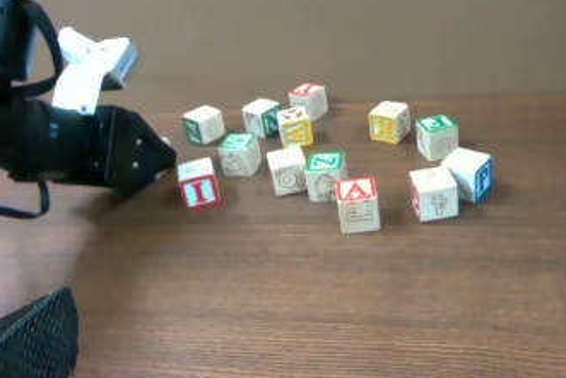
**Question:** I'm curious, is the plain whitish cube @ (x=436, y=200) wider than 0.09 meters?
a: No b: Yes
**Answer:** a

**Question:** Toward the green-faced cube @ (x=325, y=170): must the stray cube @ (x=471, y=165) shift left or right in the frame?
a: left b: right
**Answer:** a

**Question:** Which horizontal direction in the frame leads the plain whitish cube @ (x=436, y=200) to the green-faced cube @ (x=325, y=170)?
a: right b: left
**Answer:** b

